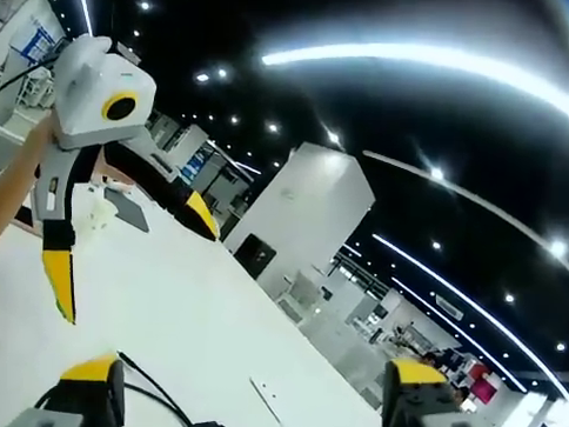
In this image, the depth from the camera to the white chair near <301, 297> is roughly 275.3 cm.
